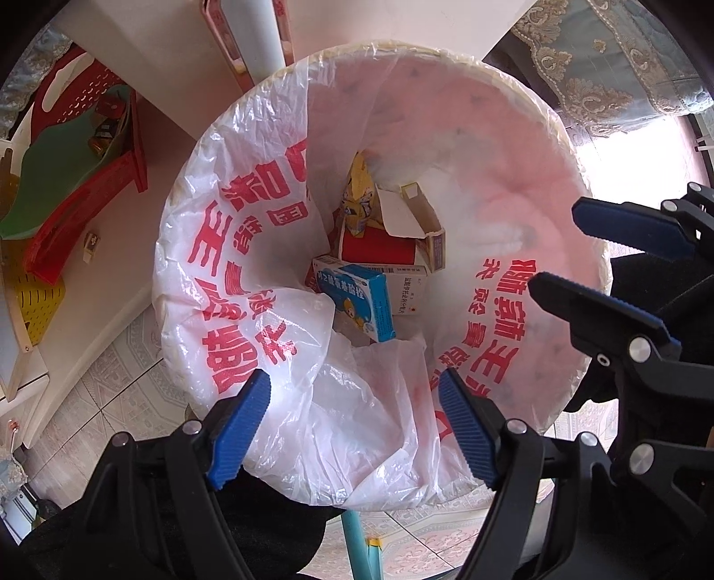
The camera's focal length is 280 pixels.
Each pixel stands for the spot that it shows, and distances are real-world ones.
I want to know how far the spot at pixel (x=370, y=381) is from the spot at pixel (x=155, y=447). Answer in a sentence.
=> It comes to 17.0 cm.
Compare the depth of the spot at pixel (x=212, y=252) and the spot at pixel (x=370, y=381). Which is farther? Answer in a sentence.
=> The spot at pixel (x=370, y=381) is further away.
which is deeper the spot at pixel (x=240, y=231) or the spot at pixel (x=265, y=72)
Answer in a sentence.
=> The spot at pixel (x=240, y=231) is further away.
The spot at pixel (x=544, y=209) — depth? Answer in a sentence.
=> I'd say 14.8 cm.
